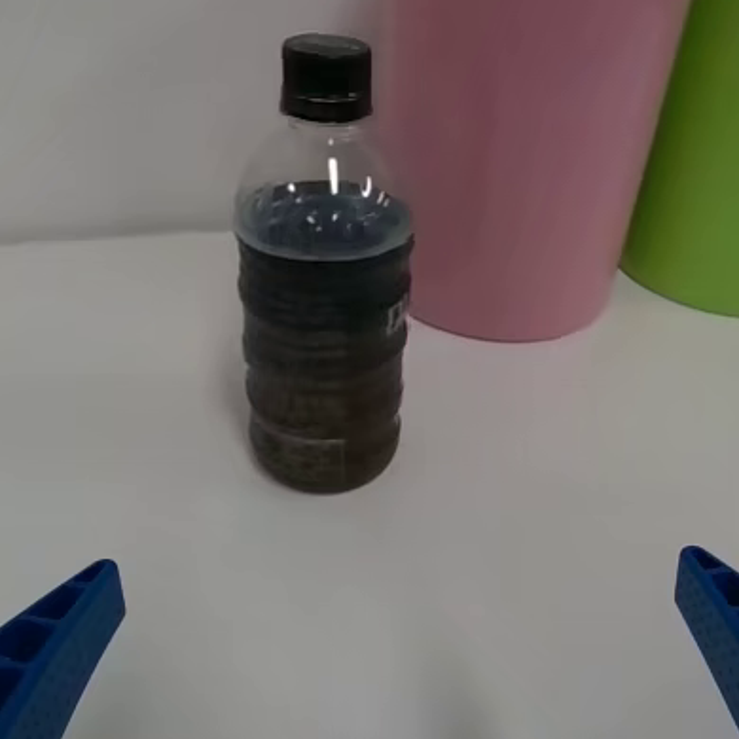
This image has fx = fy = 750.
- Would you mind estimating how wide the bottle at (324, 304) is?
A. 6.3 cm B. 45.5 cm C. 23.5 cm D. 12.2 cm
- A.
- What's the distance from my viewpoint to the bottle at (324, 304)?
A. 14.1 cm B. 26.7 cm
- B.
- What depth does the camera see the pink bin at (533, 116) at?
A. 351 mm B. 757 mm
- A.
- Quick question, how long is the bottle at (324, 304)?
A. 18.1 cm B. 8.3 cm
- A.
